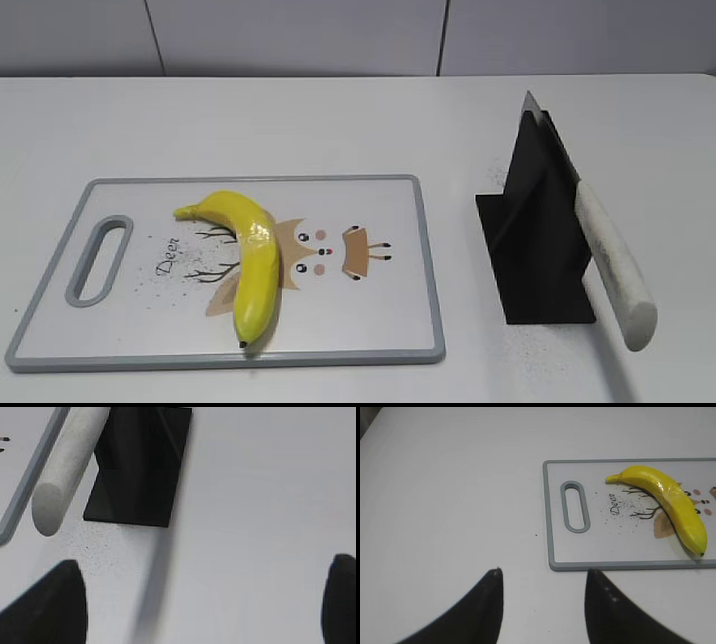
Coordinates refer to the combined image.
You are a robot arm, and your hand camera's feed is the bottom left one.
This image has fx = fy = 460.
How far ahead of the fingertips, along the approach axis, is the knife handle at [77, 445] in centimetres? Reply in plain English.
Answer: Approximately 16.6 cm.
Please check if the fingers are aligned to the knife handle at [77, 445] within 4 cm.
Answer: No.
